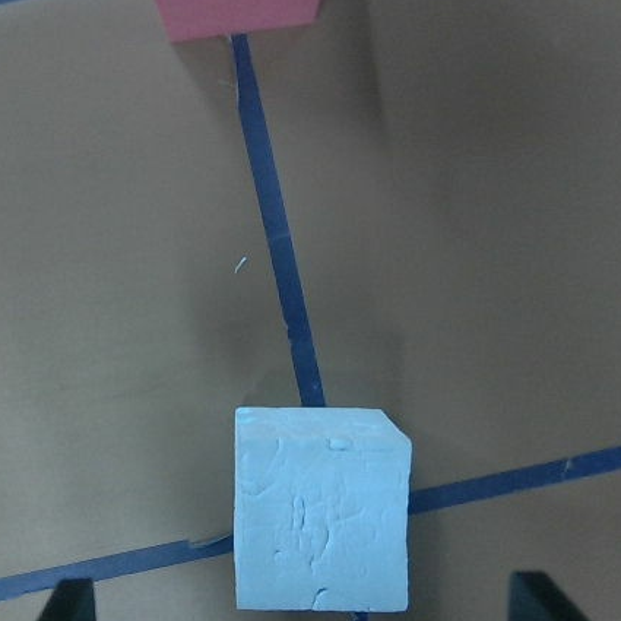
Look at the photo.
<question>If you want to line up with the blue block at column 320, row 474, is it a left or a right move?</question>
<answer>right</answer>
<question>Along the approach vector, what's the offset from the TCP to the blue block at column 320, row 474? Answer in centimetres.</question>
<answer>7 centimetres</answer>
